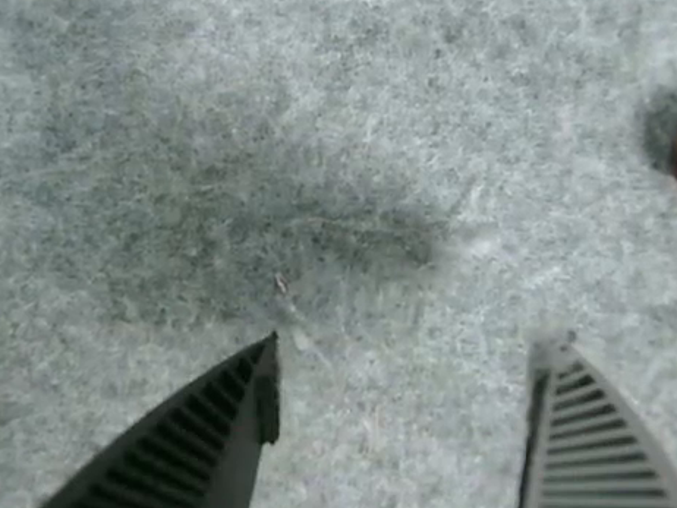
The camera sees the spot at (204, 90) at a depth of 17 centimeters.
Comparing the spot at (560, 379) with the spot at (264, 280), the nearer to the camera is the spot at (560, 379).
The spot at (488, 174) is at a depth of 17 centimeters.
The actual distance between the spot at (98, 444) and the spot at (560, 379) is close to 11 centimeters.
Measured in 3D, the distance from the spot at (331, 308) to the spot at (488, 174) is 5 centimeters.
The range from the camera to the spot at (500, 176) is 16 centimeters.
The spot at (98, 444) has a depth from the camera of 16 centimeters.
